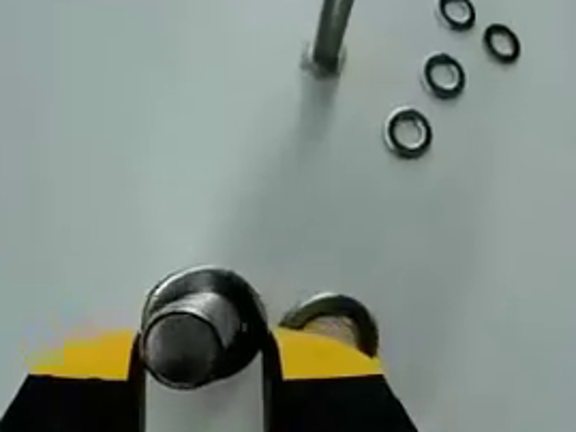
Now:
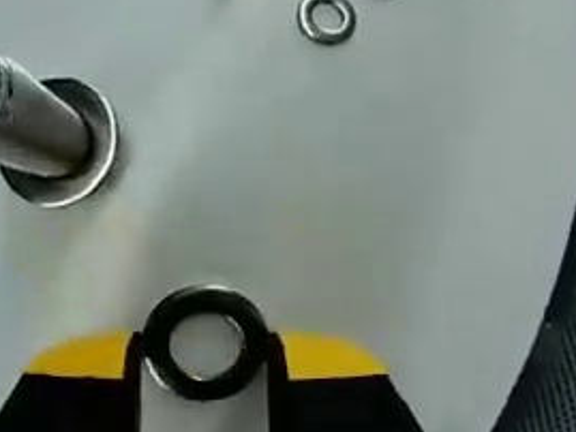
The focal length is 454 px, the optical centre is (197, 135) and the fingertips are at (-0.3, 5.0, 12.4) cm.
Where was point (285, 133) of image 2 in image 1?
[391, 245]
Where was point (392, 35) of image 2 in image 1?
[466, 135]
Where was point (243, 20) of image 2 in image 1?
[338, 150]
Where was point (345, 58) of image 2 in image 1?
[431, 167]
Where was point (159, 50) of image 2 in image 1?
[271, 191]
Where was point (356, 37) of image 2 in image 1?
[435, 145]
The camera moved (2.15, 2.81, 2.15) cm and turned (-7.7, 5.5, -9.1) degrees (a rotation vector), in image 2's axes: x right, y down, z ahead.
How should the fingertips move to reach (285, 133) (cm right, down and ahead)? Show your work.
Match in image 1: (391, 245)
Lens distortion: too large to triangulate
Depth ≈ 13.6 cm
Right of the camera = (x − centre x) × depth ÷ focal length = (285 − 197) × 13.6 ÷ 454 = 2.6 cm
Down from the camera = (y − centre y) × depth ÷ focal length = (133 − 135) × 13.6 ÷ 454 = -0.1 cm
From the fingertips = (right, down, depth) − fingertips = (2.6, -0.1, 13.6) − (-0.3, 5.0, 12.4) = (2.9, -5.1, 1.2) cm
Would the fingertips close on that exact spot? no
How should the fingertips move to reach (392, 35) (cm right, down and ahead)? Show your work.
Match in image 1: (466, 135)
Lens distortion: too large to triangulate
Depth ≈ 14.1 cm
Right of the camera ≈ 6.6 cm
Down from the camera ≈ -3.4 cm
From the fingertips = (right, down, depth) − fingertips = (6.6, -3.4, 14.1) − (-0.3, 5.0, 12.4) = (6.9, -8.4, 1.7) cm
Would the fingertips close on that exact spot? no
